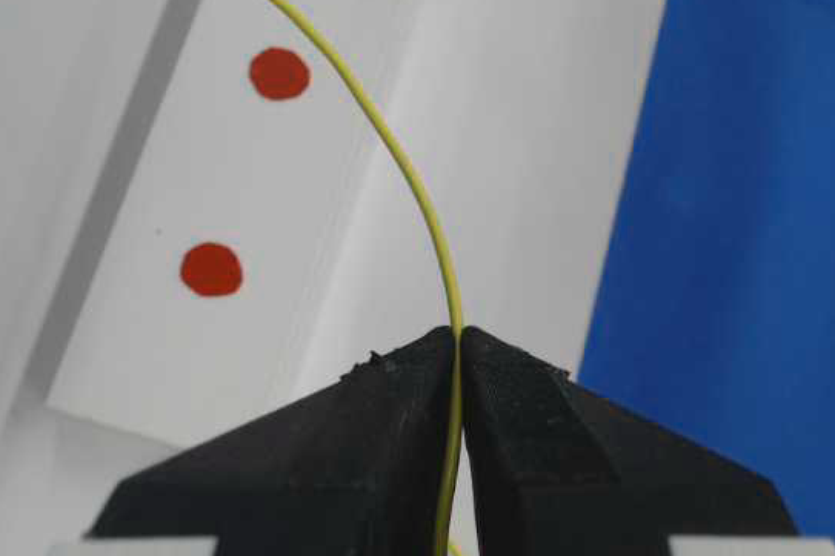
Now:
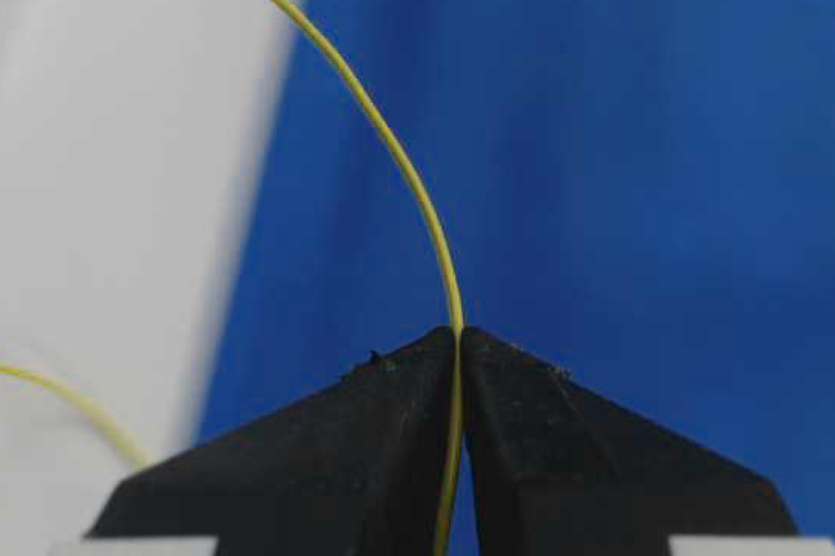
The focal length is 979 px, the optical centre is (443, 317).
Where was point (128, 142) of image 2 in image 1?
[469, 239]
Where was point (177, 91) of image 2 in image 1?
[518, 189]
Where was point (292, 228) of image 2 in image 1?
[617, 334]
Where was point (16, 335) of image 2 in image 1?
hidden
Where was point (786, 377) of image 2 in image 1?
out of view
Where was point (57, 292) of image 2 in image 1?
hidden
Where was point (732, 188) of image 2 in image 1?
out of view
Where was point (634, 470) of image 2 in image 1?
on the gripper
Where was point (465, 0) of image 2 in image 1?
[803, 101]
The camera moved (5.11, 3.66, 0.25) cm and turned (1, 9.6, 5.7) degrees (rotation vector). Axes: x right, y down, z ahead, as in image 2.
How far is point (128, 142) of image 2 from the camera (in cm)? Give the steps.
Match in image 1: (469, 239)
Lens distortion: small
Without the rotation = (469, 239) rotated by (-1, -9.6, -5.7) degrees = (297, 261)
Disparity in x = 297 - 128 = 169 px
Pixels from centre = 297 - 443 = -146 px
Depth = (focal length × move right - pixels from centre × move ahead) / disparity = (979 × 5.11 - (-146) × 0.25) / 169 = (5002.69 - (-36.5)) / 169 = 5039.19 / 169 = 29.8 cm
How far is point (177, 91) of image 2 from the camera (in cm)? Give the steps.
Match in image 1: (518, 189)
Lens distortion: small
Without the rotation = (518, 189) rotated by (-1, -9.6, -5.7) degrees = (342, 207)
Disparity in x = 342 - 177 = 165 px
Pixels from centre = 342 - 443 = -101 px
Depth = (focal length × move right - pixels from centre × move ahead) / disparity = (979 × 5.11 - (-101) × 0.25) / 165 = (5002.69 - (-25.25)) / 165 = 5027.94 / 165 = 30.5 cm
